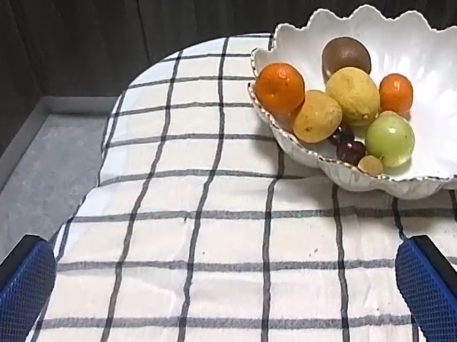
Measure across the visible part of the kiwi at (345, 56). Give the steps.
Physical size ≈ 5.4 cm
Opposite edges: (321, 61), (368, 53)
Size in pixels = √((368 - 321)² + (61 - 53)²) = 48 px
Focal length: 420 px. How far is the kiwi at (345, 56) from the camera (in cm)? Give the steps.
Depth = focal length · physical size / size in pixels = 420 · 5.4 / 48 = 47.2 cm
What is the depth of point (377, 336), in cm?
25.5
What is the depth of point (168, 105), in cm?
48.4
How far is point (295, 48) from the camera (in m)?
0.47
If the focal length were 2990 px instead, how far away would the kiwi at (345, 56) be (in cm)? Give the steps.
Depth = focal length · physical size / size in pixels = 2990 · 5.4 / 48 = 336.4 cm
